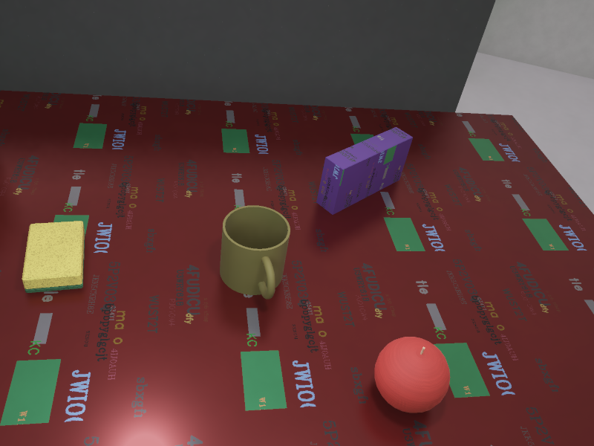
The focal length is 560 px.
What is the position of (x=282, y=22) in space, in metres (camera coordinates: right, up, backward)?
(-0.032, 0.446, -1.248)

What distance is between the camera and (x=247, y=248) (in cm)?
66.5

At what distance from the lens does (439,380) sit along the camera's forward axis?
22.80 inches

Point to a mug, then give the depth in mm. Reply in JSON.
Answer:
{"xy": [252, 262], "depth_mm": 678}

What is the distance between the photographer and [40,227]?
2.362 ft

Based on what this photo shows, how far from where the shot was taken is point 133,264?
728mm

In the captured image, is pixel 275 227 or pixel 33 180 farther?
pixel 33 180

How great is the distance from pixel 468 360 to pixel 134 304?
16.31 inches

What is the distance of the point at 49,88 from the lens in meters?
1.270

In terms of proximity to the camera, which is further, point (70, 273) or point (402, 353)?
point (70, 273)

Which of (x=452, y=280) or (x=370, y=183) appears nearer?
(x=452, y=280)

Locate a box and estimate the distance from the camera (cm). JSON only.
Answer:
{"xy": [362, 169], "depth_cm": 84.5}

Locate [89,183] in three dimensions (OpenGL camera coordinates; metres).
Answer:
(-0.311, 0.060, -0.839)

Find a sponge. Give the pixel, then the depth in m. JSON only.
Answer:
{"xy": [54, 256], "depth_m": 0.686}

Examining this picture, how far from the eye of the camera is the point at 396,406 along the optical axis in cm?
59.3

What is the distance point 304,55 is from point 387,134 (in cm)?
50.1

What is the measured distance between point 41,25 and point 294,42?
54.1cm

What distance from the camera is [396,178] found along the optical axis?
3.096ft

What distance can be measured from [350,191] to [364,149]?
0.217 feet

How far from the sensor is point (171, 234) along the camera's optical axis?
780 millimetres
